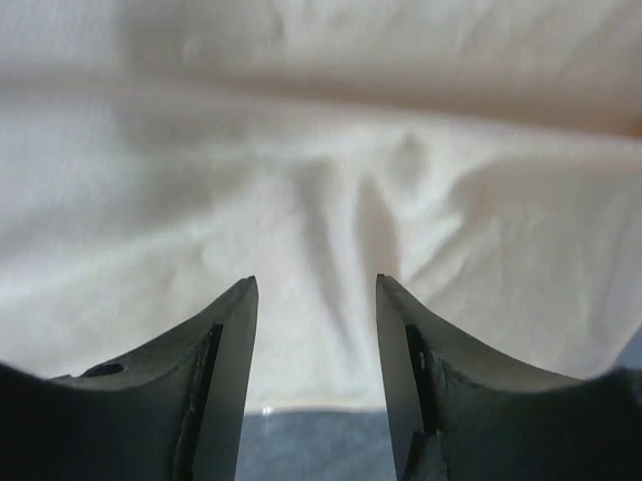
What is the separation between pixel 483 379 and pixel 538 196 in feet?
0.65

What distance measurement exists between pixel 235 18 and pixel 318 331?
15.5 centimetres

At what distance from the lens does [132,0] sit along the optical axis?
0.13 metres

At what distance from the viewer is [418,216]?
0.700ft

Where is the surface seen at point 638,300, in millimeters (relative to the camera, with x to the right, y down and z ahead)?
(255, 49, 346)

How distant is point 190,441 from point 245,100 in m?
0.12

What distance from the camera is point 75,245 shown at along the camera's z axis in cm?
16.1

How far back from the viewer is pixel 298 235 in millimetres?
194

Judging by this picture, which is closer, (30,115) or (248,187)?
(30,115)

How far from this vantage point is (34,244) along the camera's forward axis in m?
0.15

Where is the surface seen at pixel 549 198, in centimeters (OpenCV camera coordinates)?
(12.8, -2.3, 24.1)

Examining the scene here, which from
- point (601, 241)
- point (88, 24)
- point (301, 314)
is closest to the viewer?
point (88, 24)

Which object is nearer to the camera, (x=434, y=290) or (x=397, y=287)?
(x=397, y=287)

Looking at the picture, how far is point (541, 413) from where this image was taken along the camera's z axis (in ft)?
0.15

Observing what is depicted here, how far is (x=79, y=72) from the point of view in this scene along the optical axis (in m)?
0.13

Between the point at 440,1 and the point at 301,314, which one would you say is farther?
the point at 301,314

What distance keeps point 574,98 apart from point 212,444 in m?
0.22

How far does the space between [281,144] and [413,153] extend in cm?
6.1

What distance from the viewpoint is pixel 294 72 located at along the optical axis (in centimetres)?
15.5

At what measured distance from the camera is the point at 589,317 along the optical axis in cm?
33.0

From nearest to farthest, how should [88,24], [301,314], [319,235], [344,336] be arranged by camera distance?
[88,24] → [319,235] → [301,314] → [344,336]

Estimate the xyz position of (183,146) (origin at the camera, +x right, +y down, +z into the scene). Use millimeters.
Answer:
(-49, -34, 155)

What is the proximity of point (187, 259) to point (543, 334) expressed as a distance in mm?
267
